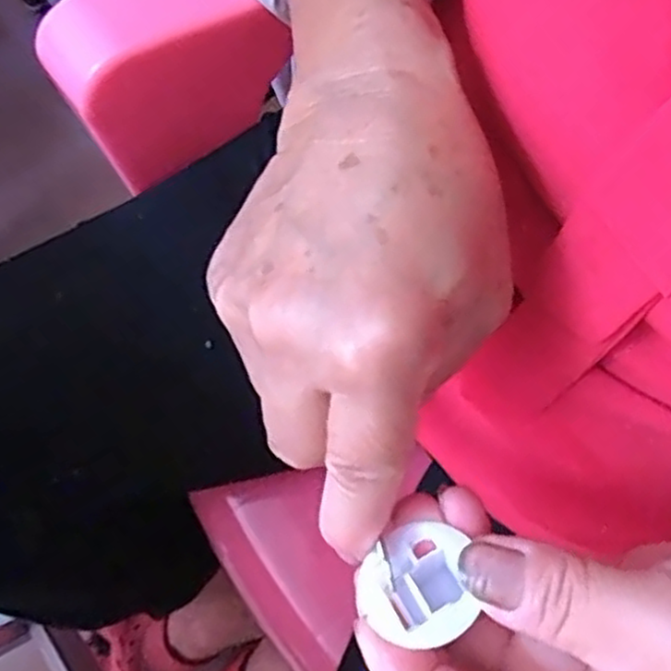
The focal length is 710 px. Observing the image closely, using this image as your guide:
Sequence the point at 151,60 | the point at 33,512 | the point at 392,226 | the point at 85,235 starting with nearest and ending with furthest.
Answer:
the point at 392,226, the point at 151,60, the point at 85,235, the point at 33,512

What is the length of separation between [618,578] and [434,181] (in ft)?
0.344

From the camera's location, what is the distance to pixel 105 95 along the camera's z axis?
0.344 metres

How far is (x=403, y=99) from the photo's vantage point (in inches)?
7.01

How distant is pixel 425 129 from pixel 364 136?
0.016m

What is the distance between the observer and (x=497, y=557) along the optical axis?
18.3 centimetres

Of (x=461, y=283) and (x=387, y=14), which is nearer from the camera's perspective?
(x=461, y=283)

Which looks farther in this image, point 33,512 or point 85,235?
point 33,512

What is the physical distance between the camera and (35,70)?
1.052 metres

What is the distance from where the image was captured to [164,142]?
1.271 ft

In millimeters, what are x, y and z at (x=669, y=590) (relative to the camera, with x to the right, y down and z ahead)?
(77, 58, 161)

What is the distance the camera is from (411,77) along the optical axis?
18.1 cm

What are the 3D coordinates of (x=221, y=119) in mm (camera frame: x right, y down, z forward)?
(-60, -121, 396)

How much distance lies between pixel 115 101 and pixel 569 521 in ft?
0.909

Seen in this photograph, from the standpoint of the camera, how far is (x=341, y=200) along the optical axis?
0.565 feet

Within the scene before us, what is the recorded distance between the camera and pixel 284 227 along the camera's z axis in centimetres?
18.1

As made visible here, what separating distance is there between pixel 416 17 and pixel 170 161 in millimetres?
237

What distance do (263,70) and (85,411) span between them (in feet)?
0.733

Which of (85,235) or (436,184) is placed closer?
(436,184)

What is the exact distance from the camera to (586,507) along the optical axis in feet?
0.853

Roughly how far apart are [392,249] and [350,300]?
1.5 centimetres

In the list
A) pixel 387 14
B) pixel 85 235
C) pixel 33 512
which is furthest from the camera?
pixel 33 512

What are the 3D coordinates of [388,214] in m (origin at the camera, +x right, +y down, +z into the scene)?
(0.013, -0.029, 0.167)
